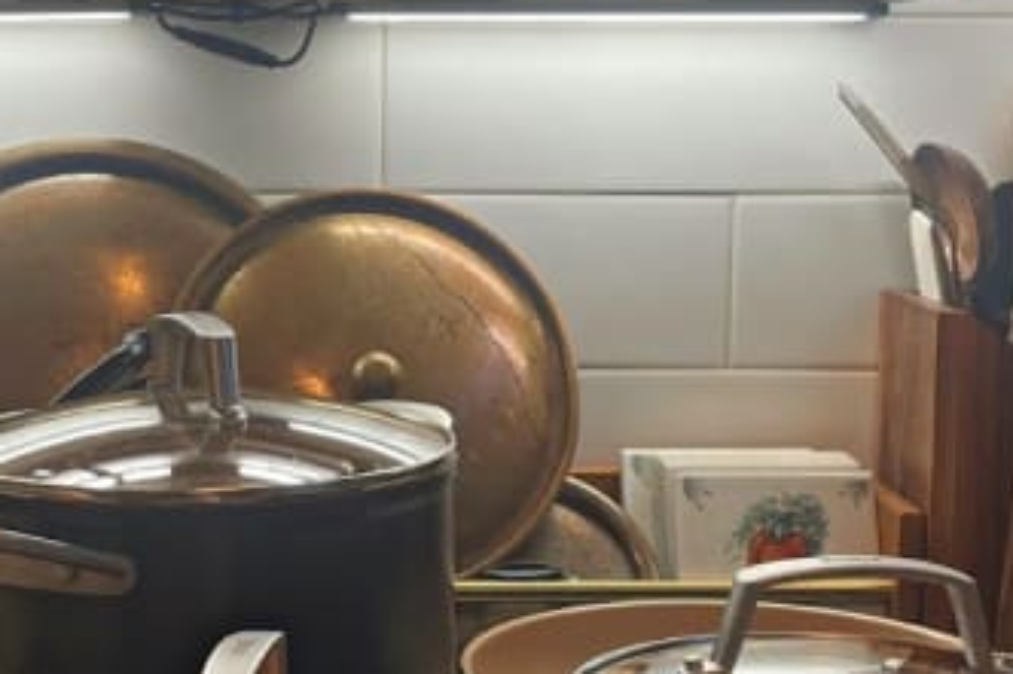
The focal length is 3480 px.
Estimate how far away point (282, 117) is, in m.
1.718
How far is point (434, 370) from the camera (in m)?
1.630
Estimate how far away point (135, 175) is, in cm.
169.2
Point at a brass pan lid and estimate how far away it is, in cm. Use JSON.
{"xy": [410, 340], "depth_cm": 163.0}
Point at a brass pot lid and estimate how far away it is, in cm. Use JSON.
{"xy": [16, 279], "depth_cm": 167.5}
